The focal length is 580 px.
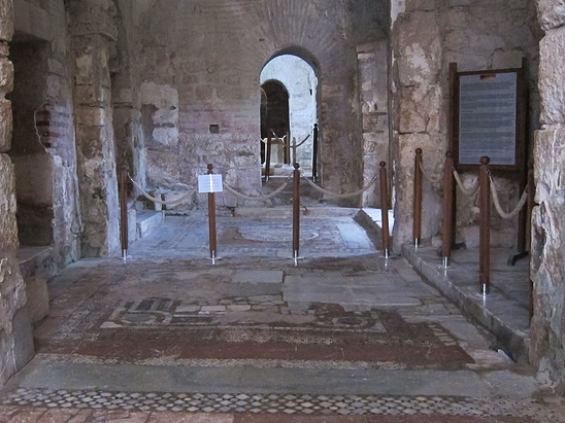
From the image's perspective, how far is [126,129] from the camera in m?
8.98

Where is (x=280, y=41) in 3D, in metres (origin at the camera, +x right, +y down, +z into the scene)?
(-0.03, -3.08, 10.50)

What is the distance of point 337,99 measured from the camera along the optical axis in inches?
415

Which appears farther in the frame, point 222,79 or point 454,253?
point 222,79

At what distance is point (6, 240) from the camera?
3157 mm

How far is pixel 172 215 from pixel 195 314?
5.87 metres

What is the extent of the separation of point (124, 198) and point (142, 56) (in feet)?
15.7

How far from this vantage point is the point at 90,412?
111 inches

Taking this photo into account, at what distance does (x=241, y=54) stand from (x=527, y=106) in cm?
613

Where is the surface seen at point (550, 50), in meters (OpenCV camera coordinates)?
(1.37, -0.83, 3.10)

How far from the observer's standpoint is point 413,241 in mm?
6451

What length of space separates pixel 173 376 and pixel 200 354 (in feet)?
1.15

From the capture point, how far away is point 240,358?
3541 millimetres

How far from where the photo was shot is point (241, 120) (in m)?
10.8

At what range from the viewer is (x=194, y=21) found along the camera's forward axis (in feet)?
34.0

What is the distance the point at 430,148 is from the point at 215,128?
5.37m

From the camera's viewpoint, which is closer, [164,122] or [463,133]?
[463,133]

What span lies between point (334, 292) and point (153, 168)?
6423 mm

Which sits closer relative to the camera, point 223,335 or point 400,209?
point 223,335

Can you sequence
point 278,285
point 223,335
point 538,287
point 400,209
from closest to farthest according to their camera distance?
point 538,287
point 223,335
point 278,285
point 400,209

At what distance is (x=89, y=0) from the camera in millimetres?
6268

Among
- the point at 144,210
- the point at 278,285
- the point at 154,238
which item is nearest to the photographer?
the point at 278,285

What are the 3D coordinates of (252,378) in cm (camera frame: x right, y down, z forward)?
(-17, 92, 326)
